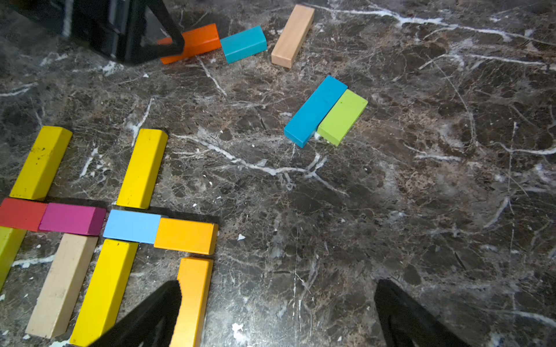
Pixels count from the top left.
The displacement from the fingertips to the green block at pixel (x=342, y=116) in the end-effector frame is 0.08 meters right, 0.05 meters up and 0.17 meters forward.
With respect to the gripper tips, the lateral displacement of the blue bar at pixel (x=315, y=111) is 0.05 meters right.
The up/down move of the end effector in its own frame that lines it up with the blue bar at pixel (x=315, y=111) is 0.05 meters up.
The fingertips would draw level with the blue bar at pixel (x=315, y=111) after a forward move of 0.18 meters.
